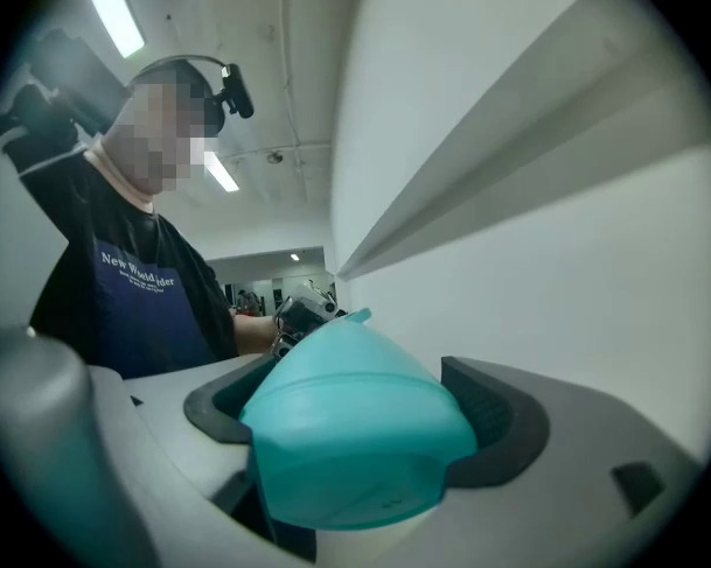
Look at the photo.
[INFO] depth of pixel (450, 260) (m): 0.52
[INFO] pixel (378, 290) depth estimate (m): 1.32
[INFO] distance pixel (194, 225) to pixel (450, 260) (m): 4.66
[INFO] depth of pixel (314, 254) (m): 7.12
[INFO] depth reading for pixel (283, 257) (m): 6.86
